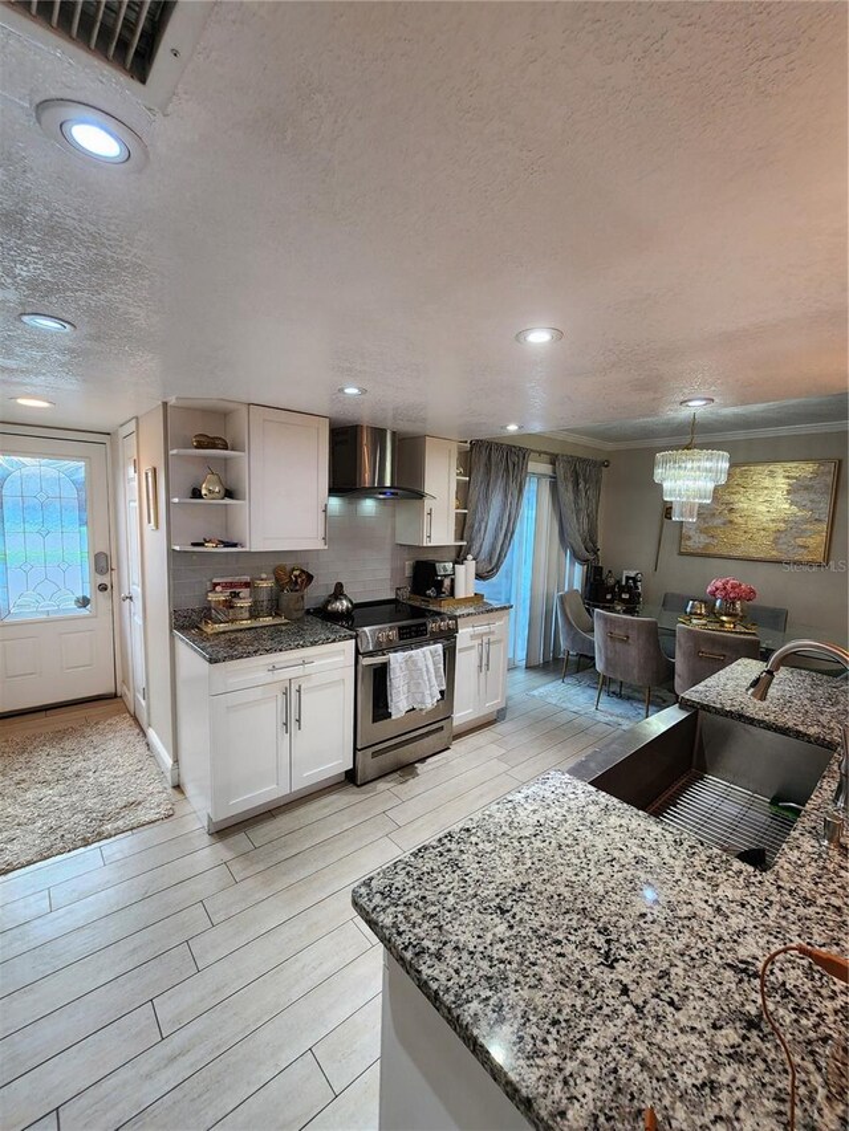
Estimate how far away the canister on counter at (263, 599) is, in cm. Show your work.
Edge pixels: (262, 574), (265, 617)
Physical size ≈ 28.7 cm
Size in pixels = √((265 - 262)² + (617 - 574)²) = 43 px
Focal length ≈ 470 px
Depth = focal length · physical size / size in pixels = 470 · 28.7 / 43 = 313.7 cm
